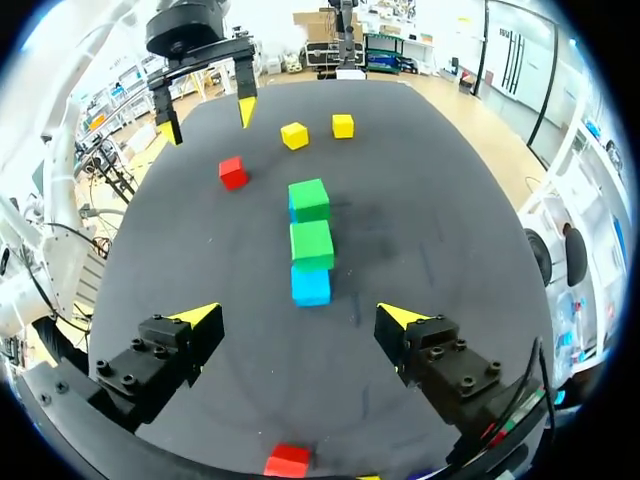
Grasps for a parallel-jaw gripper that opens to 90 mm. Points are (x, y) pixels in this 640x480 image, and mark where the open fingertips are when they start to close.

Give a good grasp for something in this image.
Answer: [[217, 183], [252, 170]]

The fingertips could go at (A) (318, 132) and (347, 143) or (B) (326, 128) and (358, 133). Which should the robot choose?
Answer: B

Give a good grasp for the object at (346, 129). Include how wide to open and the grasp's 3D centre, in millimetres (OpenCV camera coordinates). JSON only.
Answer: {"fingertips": [[327, 130], [358, 129]], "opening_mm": 53, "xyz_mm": [60, -174, 320]}

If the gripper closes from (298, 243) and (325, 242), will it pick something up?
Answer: No

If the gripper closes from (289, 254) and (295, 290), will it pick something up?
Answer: No

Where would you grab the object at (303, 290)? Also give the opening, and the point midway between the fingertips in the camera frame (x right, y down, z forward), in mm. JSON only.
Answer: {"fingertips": [[278, 271], [345, 265]], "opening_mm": 57, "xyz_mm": [4, 30, 176]}

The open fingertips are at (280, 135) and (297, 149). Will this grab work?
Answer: Yes

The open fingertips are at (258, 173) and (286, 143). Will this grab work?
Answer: No

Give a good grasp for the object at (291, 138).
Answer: [[280, 145], [310, 134]]

